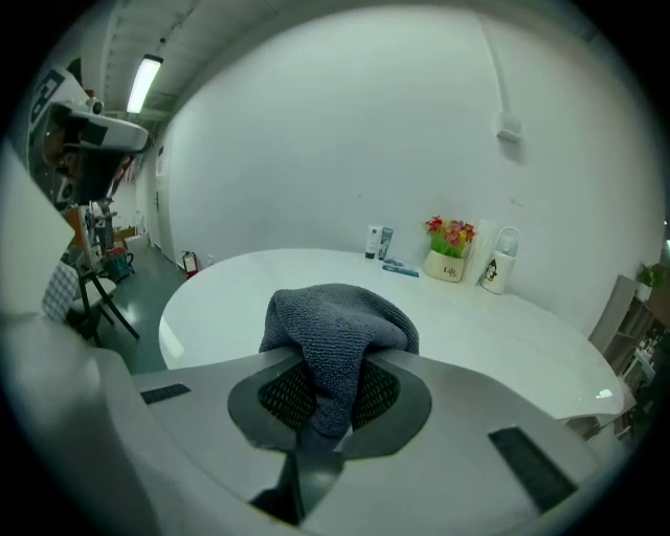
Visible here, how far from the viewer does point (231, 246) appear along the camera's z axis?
975mm

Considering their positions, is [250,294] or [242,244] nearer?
[250,294]

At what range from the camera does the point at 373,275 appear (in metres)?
0.43

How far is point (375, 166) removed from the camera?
20.81 inches

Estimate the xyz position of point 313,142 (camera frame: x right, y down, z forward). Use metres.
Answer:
(-0.097, -0.534, 0.584)

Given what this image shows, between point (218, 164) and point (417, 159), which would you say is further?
point (218, 164)

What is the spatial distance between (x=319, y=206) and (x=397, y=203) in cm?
31.9

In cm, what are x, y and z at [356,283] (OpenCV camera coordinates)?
(5.1, 4.4, 38.3)

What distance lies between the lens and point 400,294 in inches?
13.78

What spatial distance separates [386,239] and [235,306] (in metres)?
0.48

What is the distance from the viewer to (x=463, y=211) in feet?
1.49

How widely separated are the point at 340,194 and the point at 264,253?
37.6 centimetres

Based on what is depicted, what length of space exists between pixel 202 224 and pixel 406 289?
1544 millimetres

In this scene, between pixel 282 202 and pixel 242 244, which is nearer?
pixel 282 202

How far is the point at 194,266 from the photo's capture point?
1.20 m

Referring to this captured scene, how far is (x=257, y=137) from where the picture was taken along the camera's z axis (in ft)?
2.21

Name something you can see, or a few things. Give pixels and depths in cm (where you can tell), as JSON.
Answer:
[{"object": "tabletop", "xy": [251, 282], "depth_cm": 33.1}, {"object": "cloth", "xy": [338, 327]}]

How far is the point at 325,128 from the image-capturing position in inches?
21.56
